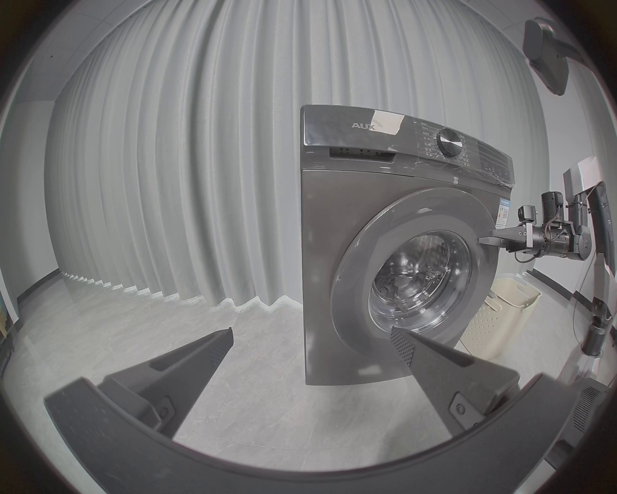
> From the camera, how far is point (x=430, y=137)? A rough figure will do.
0.24 m
> Report the point-to-point distance between point (x=441, y=280) and point (x=430, y=137). A rough figure will do.
0.41 m
> depth of point (x=441, y=280)
A rough figure will do.
0.43 m
> Quick one: depth of point (x=246, y=103)? A rough figure will do.
0.62 m
> Distance, point (x=320, y=362) to point (x=345, y=323)? A rough figure will do.
0.21 m
> Distance, point (x=246, y=103) to point (x=225, y=317)? A rough figure will do.
1.15 m
